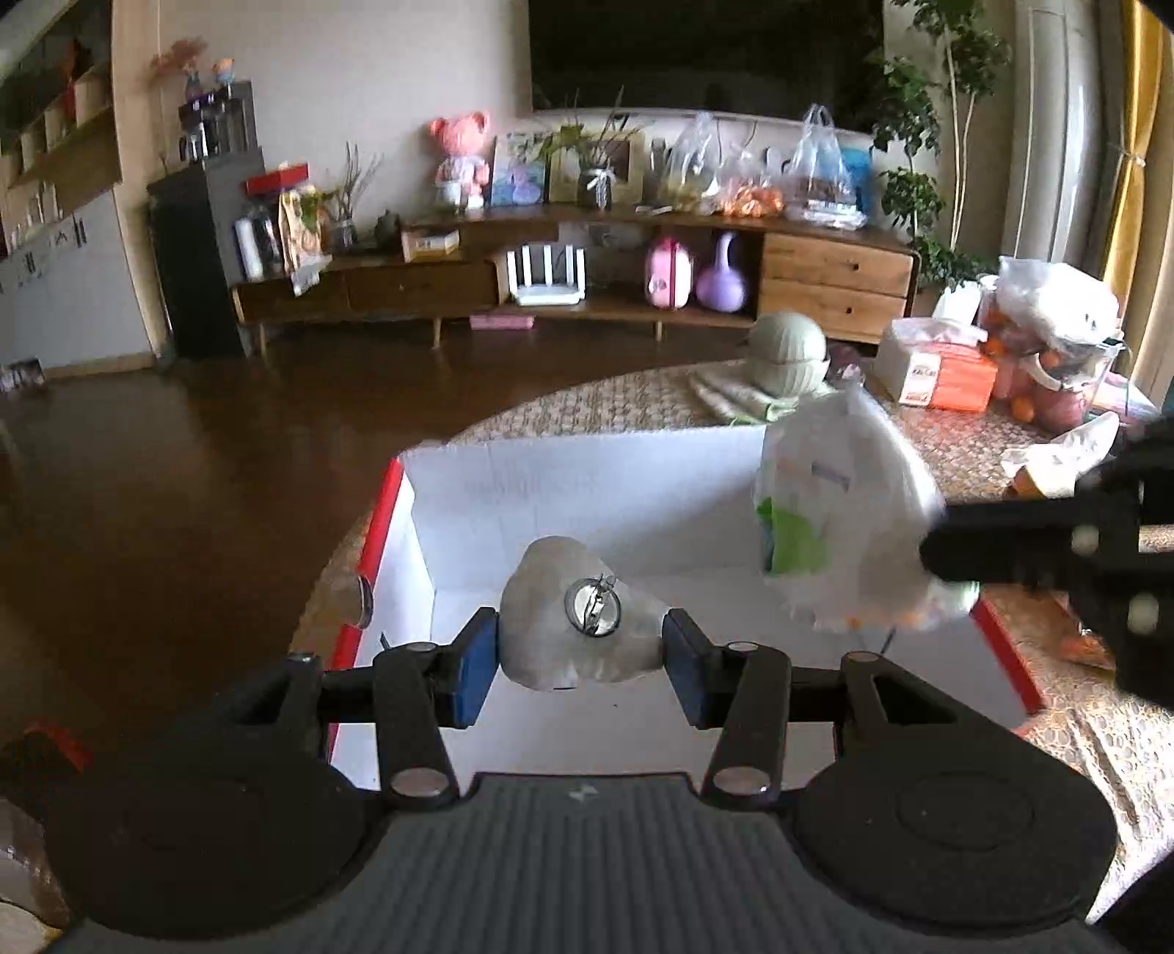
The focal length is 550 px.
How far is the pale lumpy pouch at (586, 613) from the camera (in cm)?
13.7
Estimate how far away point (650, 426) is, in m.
0.516
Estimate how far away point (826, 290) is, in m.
1.491
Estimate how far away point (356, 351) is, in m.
1.961
